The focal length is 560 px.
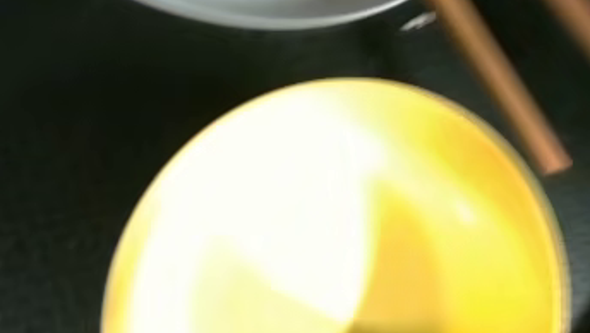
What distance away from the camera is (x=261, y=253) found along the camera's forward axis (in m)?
0.172

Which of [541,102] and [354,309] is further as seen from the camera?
[541,102]

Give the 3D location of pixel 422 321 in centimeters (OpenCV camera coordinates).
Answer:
(4.1, 5.0, 17.4)

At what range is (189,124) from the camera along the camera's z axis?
177mm

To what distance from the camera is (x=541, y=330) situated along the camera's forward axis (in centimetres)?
15.3

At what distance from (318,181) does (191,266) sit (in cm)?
4.5

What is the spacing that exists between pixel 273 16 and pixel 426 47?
0.058m

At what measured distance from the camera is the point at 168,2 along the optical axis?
0.524ft

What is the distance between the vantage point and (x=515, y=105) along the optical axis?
0.163 meters

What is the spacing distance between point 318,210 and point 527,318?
7.2 centimetres

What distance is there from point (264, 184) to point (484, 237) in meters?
0.069

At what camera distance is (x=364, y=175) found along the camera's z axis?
6.82 inches

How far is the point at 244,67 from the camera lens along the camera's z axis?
180mm

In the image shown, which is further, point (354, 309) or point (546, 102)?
point (546, 102)

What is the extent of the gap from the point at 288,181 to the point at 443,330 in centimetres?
6.9

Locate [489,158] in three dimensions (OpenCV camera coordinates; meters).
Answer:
(0.055, -0.002, 0.152)

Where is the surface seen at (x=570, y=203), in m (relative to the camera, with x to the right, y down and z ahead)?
(0.108, 0.014, 0.206)

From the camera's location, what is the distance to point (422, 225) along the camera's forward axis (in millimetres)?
173

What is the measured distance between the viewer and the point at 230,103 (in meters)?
0.180

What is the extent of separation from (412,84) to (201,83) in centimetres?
7.0
